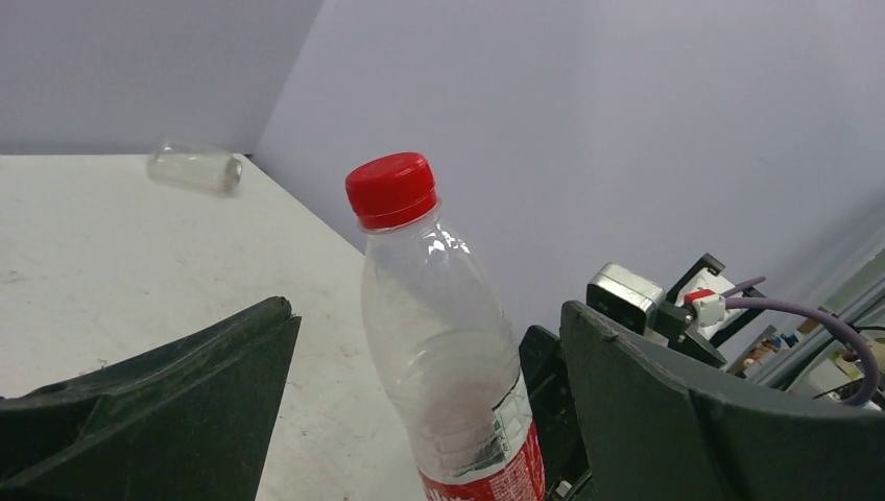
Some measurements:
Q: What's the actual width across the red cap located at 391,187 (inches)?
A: Something like 1.2 inches.
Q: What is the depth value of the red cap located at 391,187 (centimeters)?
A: Estimated at 15.0 centimeters.
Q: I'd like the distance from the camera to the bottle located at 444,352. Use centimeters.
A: The bottle located at 444,352 sits about 17.4 centimeters away.
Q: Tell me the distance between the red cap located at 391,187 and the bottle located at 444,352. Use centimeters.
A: Best guess: 6.7 centimeters.
